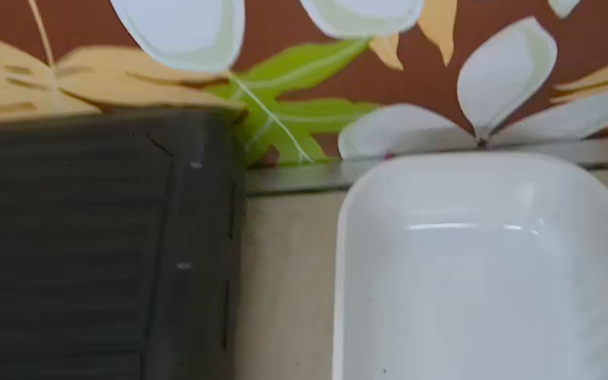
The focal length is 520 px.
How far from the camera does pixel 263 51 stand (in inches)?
13.87

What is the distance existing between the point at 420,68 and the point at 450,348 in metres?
0.179

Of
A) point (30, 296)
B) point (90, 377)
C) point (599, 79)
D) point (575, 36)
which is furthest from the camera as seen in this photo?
point (599, 79)

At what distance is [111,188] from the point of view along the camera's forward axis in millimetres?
331

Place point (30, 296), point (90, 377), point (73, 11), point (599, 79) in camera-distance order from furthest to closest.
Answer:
1. point (599, 79)
2. point (73, 11)
3. point (30, 296)
4. point (90, 377)

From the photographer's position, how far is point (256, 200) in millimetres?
415

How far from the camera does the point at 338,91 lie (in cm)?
38.4

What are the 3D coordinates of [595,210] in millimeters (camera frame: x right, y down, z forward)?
(179, 13, 318)

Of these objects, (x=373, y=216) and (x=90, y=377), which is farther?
(x=373, y=216)

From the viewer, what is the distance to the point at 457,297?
1.145 ft

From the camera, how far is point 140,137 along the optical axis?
1.154 feet

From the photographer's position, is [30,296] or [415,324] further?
[415,324]

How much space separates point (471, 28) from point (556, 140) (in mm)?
149

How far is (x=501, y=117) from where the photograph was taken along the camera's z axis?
41.0 cm

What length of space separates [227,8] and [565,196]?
241 millimetres

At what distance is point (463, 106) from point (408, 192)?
0.307 feet

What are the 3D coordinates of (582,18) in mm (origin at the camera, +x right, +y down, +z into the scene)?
(179, -101, 338)

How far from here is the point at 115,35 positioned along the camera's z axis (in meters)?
0.339

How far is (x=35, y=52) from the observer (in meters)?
0.348

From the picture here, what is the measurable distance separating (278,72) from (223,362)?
0.186 meters

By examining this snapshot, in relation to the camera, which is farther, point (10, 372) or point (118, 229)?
point (118, 229)

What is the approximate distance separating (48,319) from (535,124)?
0.372 meters

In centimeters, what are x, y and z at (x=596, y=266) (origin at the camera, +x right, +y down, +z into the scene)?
(18.1, 4.5, 31.9)
